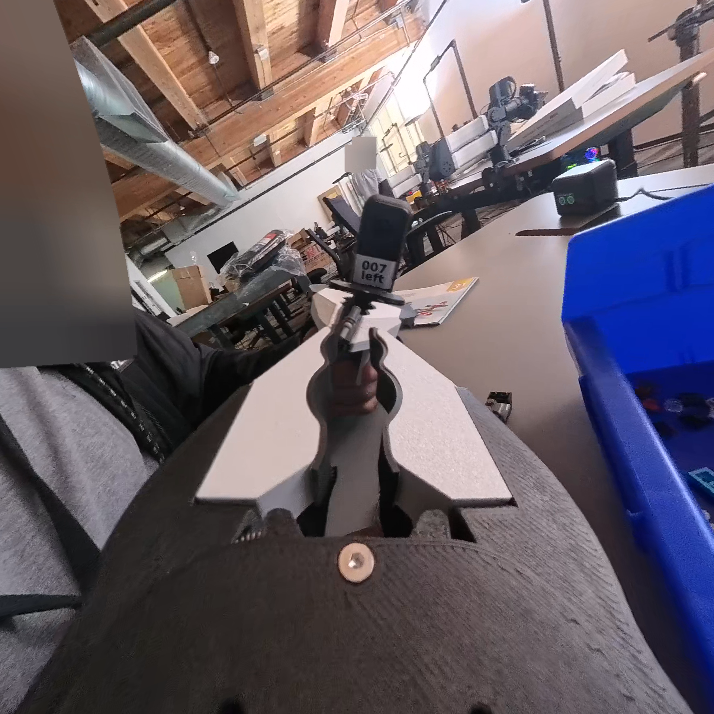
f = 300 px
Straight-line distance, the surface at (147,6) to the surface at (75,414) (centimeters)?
About 347.8 centimeters.
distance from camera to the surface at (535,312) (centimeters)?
About 31.6 centimeters.
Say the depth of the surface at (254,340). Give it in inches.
About 156.8 inches.
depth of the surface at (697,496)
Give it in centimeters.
About 13.5 centimeters.
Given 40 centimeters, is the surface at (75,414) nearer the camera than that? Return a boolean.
True
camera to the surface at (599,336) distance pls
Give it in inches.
About 7.0 inches.
